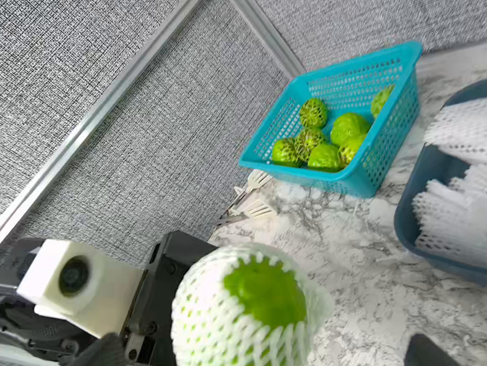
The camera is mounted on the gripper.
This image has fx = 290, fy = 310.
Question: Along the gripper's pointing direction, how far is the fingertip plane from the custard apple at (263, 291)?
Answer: 37 mm

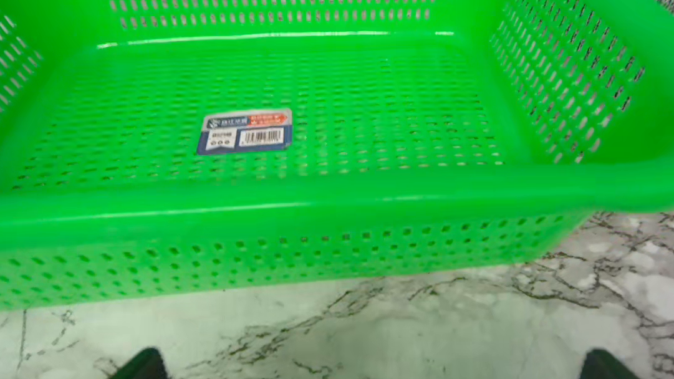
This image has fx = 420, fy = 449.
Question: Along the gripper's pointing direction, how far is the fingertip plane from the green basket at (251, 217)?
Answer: 28 mm

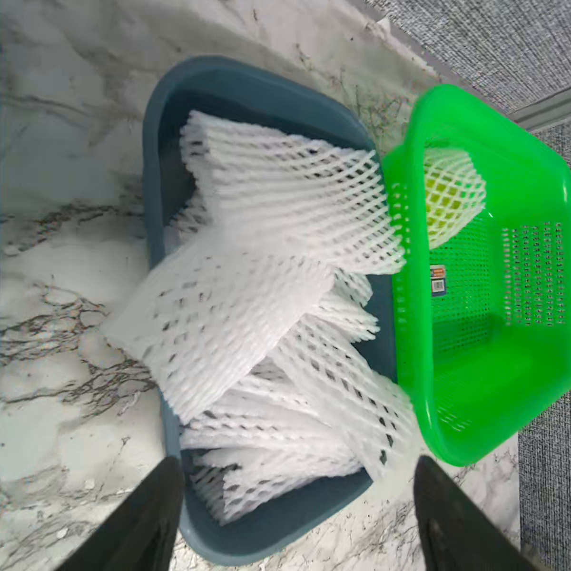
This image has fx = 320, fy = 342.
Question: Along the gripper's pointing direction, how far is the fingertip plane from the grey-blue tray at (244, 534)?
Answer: 31 mm

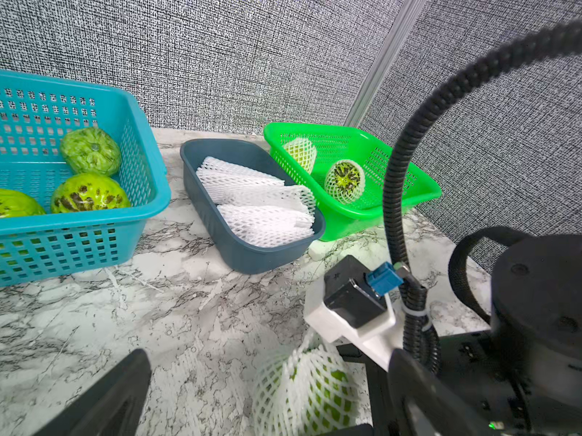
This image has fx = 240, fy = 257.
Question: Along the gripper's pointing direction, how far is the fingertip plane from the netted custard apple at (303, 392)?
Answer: 46 mm

